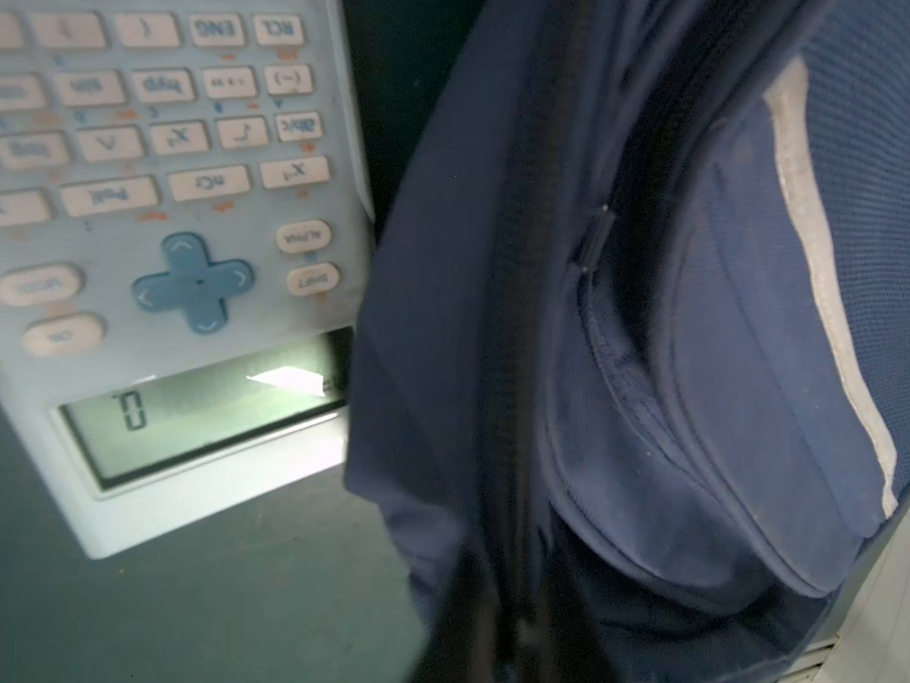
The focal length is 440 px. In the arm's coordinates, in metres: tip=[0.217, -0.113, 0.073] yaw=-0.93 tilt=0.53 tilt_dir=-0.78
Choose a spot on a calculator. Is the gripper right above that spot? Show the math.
Calculator: pixel (132, 213)
Spot straight below the gripper: (434, 411)
Error right in the image ≈ -0.058 m
Error up in the image ≈ 0.063 m
Image right, in the arm's axes = (cos(yaw), sin(yaw)) = (cos(-0.93), sin(-0.93)) = (0.598, -0.802)
Image up, in the arm's axes = (-sin(yaw), cos(yaw)) = (0.802, 0.598)
Move = error right × image right + error up × image up = -0.058 × (0.598, -0.802) + 0.063 × (0.802, 0.598) = (0.016, 0.084) m
Target = tip + move = (0.217, -0.113) + (0.016, 0.084) = (0.233, -0.029) m
Distance to move = √(0.016² + 0.084²) = 0.086 m
Lined up (within 0.02 m)? 0.086 ≥ 0.02, so no
